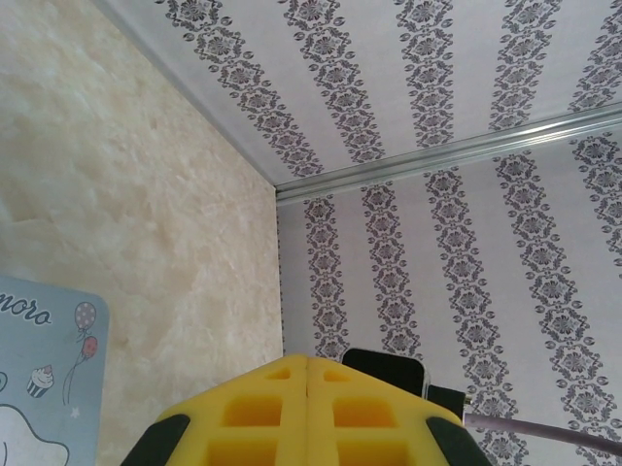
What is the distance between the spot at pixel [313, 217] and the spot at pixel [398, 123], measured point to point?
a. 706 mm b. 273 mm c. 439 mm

b

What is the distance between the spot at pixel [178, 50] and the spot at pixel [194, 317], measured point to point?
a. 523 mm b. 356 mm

b

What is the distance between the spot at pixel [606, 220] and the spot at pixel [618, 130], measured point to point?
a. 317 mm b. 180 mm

b

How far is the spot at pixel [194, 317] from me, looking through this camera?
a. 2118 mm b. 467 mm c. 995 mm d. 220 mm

b

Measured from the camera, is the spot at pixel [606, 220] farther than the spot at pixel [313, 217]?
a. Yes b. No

b

